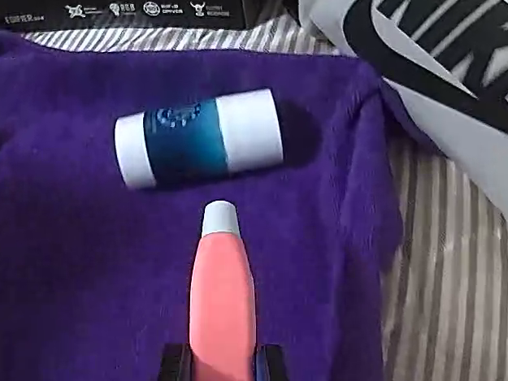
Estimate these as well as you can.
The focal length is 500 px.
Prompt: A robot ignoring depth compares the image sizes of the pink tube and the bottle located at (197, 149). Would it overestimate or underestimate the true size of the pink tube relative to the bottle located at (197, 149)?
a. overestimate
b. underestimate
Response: a. overestimate

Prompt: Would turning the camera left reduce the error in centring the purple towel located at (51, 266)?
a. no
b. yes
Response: b. yes

